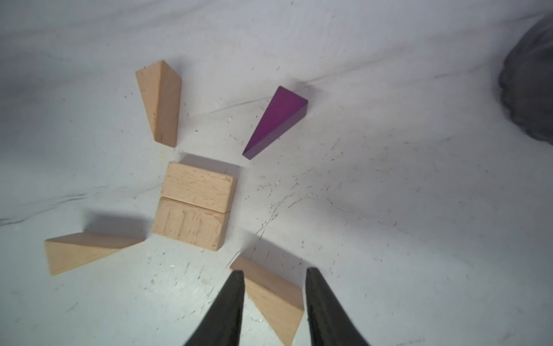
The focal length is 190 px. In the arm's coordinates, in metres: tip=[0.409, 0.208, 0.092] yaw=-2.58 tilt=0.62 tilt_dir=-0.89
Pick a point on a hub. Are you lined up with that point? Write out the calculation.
Hub: pixel (194, 203)
Going straight down, the gripper lands at: (282, 245)
Gap right in the picture: about -0.075 m
Gap up in the picture: about 0.034 m
Picture right, in the arm's axes = (cos(yaw), sin(yaw)) = (cos(-2.58), sin(-2.58)) = (-0.846, -0.533)
Picture up, in the arm's axes = (-sin(yaw), cos(yaw)) = (0.533, -0.846)
Move = gap right * picture right + gap up * picture up = -0.075 * (-0.846, -0.533) + 0.034 * (0.533, -0.846) = (0.082, 0.011) m
Target = tip + move = (0.409, 0.208) + (0.082, 0.011) = (0.491, 0.219) m
Distance to move = sqrt(0.082^2 + 0.011^2) = 0.083 m
Lined up (within 0.02 m)? 0.083 >= 0.02, so no
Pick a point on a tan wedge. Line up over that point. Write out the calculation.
Tan wedge: pixel (275, 296)
Going straight down, the gripper lands at: (282, 245)
Gap right in the picture: about -0.003 m
Gap up in the picture: about -0.028 m
Picture right, in the arm's axes = (cos(yaw), sin(yaw)) = (cos(-2.58), sin(-2.58)) = (-0.846, -0.533)
Picture up, in the arm's axes = (-sin(yaw), cos(yaw)) = (0.533, -0.846)
Move = gap right * picture right + gap up * picture up = -0.003 * (-0.846, -0.533) + (-0.028) * (0.533, -0.846) = (-0.012, 0.025) m
Target = tip + move = (0.409, 0.208) + (-0.012, 0.025) = (0.397, 0.233) m
Distance to move = sqrt((-0.012)^2 + 0.025^2) = 0.028 m
Lined up before the move (within 0.02 m)? 0.028 >= 0.02, so no
